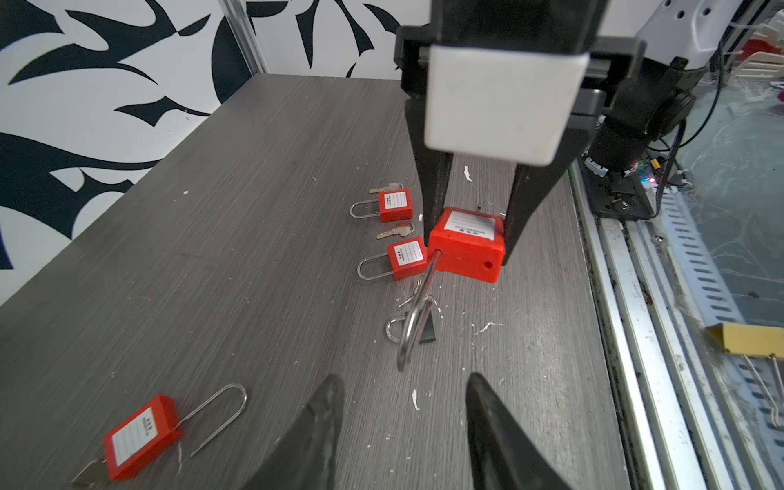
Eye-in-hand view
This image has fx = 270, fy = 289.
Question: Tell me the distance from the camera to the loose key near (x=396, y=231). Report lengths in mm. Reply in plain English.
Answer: About 376 millimetres from the camera.

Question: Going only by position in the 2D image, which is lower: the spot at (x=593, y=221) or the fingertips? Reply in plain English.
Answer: The fingertips are lower in the 2D image.

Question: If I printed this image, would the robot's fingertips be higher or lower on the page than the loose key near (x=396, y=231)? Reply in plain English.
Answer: The robot's fingertips are lower in the image.

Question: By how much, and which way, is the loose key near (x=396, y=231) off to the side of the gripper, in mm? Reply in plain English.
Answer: Roughly 3 millimetres to the left.

